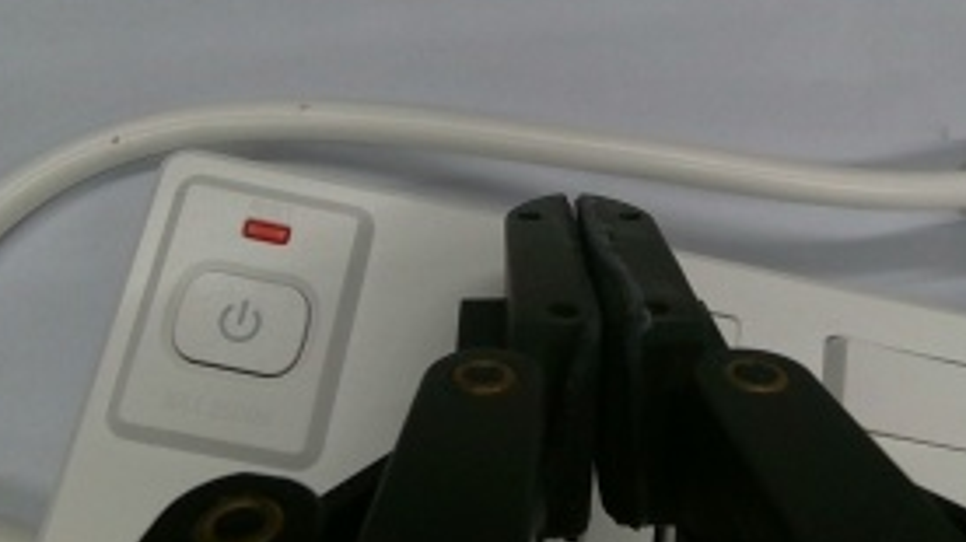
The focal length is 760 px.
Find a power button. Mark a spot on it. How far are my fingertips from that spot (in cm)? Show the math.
Where the fingertips would meet: at (589, 269), depth ≈ 11.2 cm
Power button: at (239, 326), depth ≈ 10.6 cm
Forward = object depth - fingertip depth = 10.6 - 11.2 = -0.6 cm
Right of the fingertips ≈ -4.9 cm
Down from the fingertips ≈ 0.8 cm
Distance = sqrt(forward^2 + right^2 + down^2) = sqrt((-0.6)^2 + (-4.9)^2 + 0.8^2) = 5.0 cm
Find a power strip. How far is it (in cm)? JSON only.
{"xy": [302, 281], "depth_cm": 10.9}
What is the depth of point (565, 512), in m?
0.08
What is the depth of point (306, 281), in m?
0.11
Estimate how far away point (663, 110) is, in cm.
15.4
